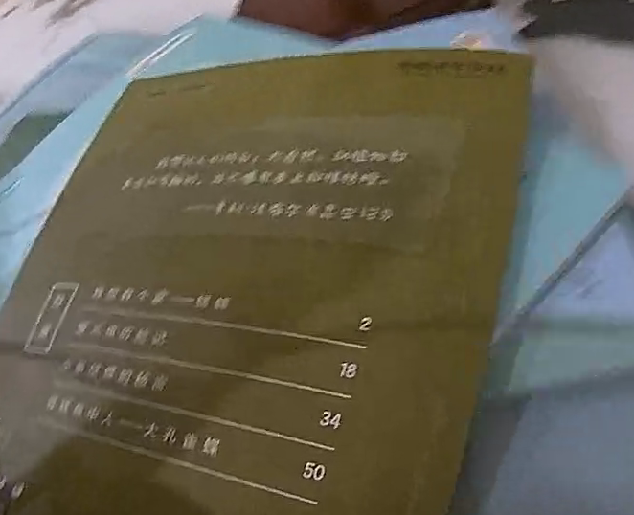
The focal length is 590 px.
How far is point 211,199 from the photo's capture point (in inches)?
7.53

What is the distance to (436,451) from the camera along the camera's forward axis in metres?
0.126

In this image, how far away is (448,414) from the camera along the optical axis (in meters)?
0.130

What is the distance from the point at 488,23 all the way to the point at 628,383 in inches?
6.37

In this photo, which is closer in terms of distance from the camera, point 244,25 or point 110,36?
point 244,25

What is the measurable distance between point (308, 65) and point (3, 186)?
15.5cm

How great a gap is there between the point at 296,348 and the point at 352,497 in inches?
1.63

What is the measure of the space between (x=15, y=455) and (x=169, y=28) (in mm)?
295

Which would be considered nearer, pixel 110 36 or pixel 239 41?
pixel 239 41

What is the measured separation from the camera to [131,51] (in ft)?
1.125

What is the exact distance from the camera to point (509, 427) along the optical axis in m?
0.133

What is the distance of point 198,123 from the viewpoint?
0.218 metres

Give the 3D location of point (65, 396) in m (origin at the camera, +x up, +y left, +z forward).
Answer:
(-0.040, 0.077, 0.167)

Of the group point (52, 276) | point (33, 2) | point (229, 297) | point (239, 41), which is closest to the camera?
point (229, 297)

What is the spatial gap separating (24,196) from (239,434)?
169 millimetres

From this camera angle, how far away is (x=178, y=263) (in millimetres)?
180

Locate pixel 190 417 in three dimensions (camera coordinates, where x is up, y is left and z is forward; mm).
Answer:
(-41, 33, 148)

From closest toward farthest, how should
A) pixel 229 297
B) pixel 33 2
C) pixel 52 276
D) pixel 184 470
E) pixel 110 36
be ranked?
pixel 184 470 → pixel 229 297 → pixel 52 276 → pixel 110 36 → pixel 33 2

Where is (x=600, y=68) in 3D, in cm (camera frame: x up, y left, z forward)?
(8.5, -11.3, 21.6)

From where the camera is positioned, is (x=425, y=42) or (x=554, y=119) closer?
(x=554, y=119)

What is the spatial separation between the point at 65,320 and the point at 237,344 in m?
0.068

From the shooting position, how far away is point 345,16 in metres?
0.258

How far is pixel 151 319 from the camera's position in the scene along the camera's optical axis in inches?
6.74
